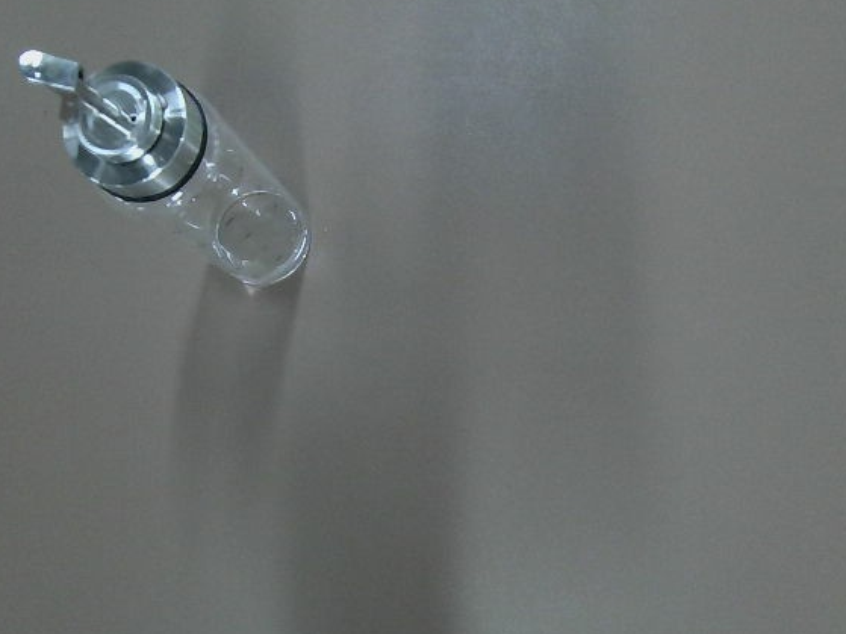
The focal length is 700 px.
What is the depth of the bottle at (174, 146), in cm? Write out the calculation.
Actual size ≈ 5.6 cm
Endpoints: (115, 204), (213, 109)
Size in the image = √((213 − 115)² + (204 − 109)²) = 136 px
Distance from the camera = focal length × actual size ÷ size in the image = 700 × 5.6 ÷ 136 = 28.8 cm
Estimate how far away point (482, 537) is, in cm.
39.7
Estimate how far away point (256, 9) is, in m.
0.45
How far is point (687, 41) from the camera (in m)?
0.42
